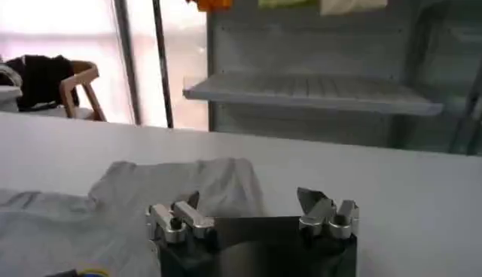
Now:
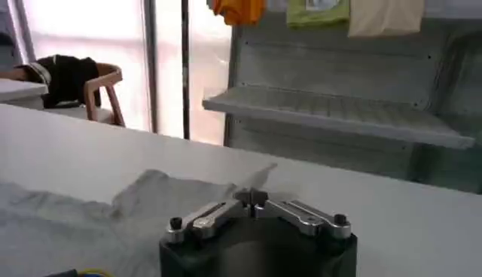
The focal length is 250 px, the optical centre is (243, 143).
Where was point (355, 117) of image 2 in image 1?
[333, 94]
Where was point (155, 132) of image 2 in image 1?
[138, 123]
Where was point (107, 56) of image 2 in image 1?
[80, 52]
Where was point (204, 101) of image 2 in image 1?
[185, 91]
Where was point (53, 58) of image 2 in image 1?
[22, 59]
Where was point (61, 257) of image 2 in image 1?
[55, 243]
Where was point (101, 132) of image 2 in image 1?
[80, 128]
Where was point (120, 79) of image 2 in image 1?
[97, 75]
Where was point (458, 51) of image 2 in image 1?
[426, 23]
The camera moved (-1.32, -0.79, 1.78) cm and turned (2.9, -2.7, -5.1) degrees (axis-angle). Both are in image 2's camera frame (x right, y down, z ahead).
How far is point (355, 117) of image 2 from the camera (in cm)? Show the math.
Match in image 1: (333, 94)
Lens distortion: small
With the camera's turn undone = (333, 94) rotated by (-2.9, 2.7, 5.1) degrees = (349, 115)
Parallax in x = 349 − 355 = -6 px, too small to triangulate
Depth ≈ 87.7 cm
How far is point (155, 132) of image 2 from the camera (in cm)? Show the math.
Match in image 1: (138, 123)
Lens distortion: small
With the camera's turn undone = (138, 123) rotated by (-2.9, 2.7, 5.1) degrees = (154, 127)
Parallax in y = 127 − 132 = -5 px, too small to triangulate
Depth ≈ 188.6 cm
